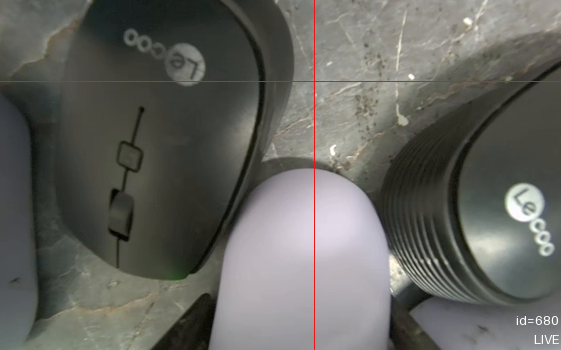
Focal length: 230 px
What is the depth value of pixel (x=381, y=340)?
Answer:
Roughly 2.7 in.
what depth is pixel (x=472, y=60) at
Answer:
3.3 in, roughly.
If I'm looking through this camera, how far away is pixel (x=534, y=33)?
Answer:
It's roughly 3.2 in from the lens.
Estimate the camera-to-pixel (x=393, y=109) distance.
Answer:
3.4 in.
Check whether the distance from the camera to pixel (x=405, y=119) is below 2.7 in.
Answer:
Nope.
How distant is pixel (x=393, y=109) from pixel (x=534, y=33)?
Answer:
That's roughly 2.3 in.
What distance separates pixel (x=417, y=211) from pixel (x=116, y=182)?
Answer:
Estimated: 3.4 in.
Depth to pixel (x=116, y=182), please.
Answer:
About 2.7 in.
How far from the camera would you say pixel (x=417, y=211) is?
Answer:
It's about 2.7 in away.
